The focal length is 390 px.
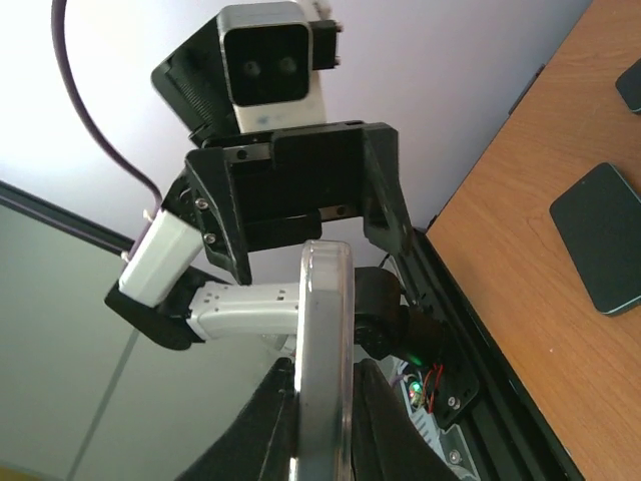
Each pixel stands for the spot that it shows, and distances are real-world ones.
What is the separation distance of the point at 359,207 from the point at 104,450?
127.6cm

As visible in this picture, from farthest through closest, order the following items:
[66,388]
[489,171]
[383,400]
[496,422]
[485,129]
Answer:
[66,388], [485,129], [489,171], [496,422], [383,400]

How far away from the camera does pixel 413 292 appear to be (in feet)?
2.019

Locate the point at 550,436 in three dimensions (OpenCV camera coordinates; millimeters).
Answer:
(185, 159, 312)

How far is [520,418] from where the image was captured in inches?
13.48

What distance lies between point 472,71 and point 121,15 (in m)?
0.546

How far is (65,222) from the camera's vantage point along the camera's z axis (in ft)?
2.338

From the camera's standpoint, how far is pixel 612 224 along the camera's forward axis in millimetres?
333

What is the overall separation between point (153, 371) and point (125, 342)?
11.1 centimetres

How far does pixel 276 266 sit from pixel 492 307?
1.437ft

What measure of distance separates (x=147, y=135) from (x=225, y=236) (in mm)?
568

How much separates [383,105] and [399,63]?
0.068 m

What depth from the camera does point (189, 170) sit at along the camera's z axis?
0.197 metres

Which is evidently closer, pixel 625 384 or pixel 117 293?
pixel 625 384

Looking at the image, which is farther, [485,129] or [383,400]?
[485,129]

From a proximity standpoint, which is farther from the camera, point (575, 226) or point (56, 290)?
point (56, 290)

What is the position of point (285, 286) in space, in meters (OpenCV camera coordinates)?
(-0.041, 0.057, 0.473)

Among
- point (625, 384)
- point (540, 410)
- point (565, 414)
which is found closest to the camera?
point (625, 384)

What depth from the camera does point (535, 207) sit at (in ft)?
1.465

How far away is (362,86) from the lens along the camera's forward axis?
0.640 meters

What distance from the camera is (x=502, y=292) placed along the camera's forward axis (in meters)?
0.434

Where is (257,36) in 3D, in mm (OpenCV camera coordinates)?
(-29, -94, 182)

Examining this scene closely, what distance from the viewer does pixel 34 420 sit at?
42.58 inches
